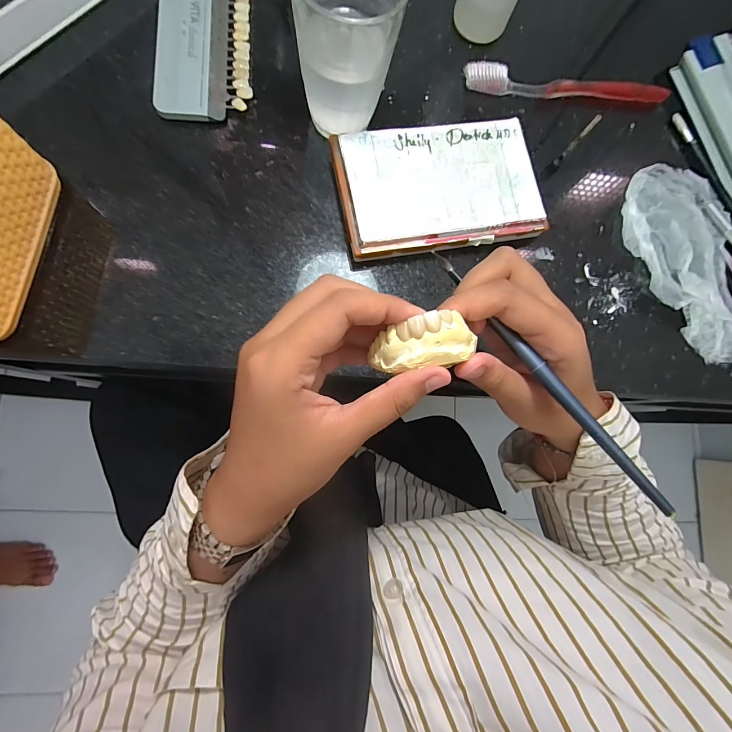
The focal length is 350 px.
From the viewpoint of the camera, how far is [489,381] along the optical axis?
0.572 feet

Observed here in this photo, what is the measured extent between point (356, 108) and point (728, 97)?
1.129 ft

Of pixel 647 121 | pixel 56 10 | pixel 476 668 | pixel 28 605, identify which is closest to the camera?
pixel 476 668

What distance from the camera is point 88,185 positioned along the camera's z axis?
243 millimetres

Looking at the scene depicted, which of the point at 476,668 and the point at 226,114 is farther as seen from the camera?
the point at 226,114

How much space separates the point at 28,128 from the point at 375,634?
1.289 ft

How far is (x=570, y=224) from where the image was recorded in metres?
0.289

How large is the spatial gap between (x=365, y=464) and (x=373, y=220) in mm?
253

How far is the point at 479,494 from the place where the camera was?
519 mm

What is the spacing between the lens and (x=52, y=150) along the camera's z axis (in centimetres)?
24.3

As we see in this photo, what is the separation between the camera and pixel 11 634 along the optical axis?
0.843m

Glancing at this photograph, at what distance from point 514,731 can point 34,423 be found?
1.213 m

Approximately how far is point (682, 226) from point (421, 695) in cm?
37.5

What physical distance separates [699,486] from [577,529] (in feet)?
3.850

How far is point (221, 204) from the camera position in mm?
255

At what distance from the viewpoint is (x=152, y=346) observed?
23.4 centimetres

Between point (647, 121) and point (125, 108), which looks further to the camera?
point (647, 121)

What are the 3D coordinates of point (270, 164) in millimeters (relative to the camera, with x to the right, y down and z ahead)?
(-72, -153, 265)

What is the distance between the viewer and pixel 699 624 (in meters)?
0.178

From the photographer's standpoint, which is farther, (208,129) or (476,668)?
(208,129)

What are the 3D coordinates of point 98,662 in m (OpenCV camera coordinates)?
(-0.168, 0.186, 0.220)

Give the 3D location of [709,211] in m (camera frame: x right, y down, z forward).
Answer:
(0.301, -0.136, 0.307)

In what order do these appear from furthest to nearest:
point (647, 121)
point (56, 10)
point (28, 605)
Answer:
point (28, 605) > point (647, 121) > point (56, 10)
